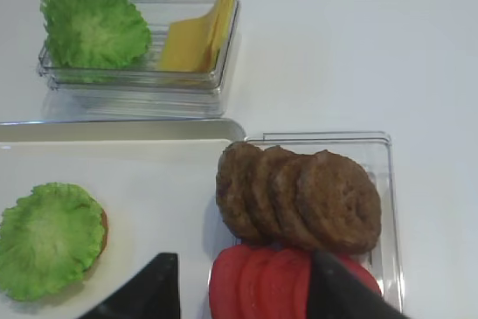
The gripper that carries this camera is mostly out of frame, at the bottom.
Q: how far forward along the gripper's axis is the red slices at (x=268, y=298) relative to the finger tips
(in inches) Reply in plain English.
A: To be level with the red slices at (x=268, y=298), the gripper must still advance 6.9 in.
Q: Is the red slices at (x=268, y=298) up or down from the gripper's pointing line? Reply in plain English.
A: To aim directly at the red slices at (x=268, y=298), the end effector must shift, in its own frame, down.
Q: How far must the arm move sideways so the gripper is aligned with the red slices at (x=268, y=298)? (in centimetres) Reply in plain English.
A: Seen from the wrist camera, the red slices at (x=268, y=298) is offset from the fingertips by 2.0 cm right.
